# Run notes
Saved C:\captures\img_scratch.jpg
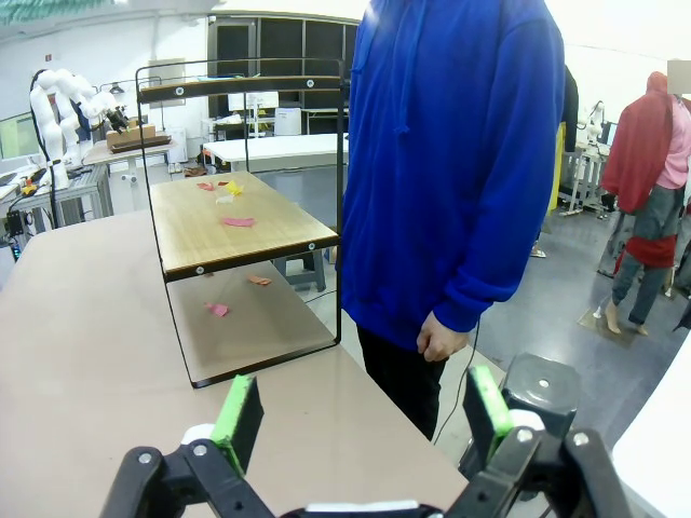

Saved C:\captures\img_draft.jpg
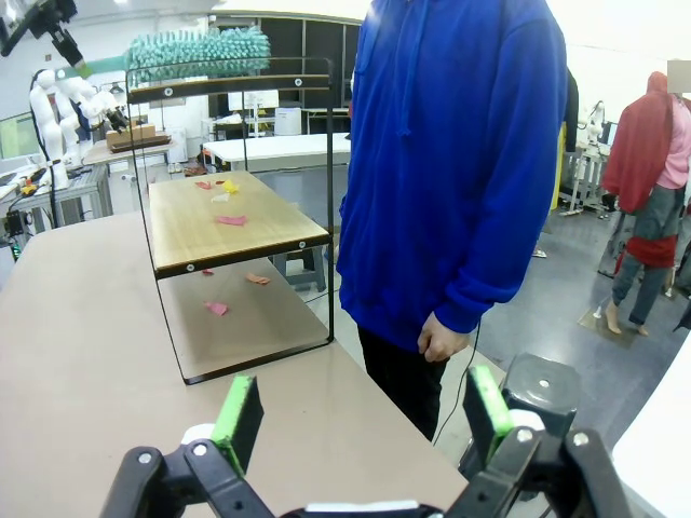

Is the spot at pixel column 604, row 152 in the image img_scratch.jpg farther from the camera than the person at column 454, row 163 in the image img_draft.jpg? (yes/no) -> Yes.
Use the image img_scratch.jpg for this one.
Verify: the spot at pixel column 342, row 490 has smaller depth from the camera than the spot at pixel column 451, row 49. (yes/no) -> Yes.
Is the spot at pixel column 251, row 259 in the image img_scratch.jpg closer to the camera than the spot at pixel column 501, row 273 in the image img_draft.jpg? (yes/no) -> Yes.
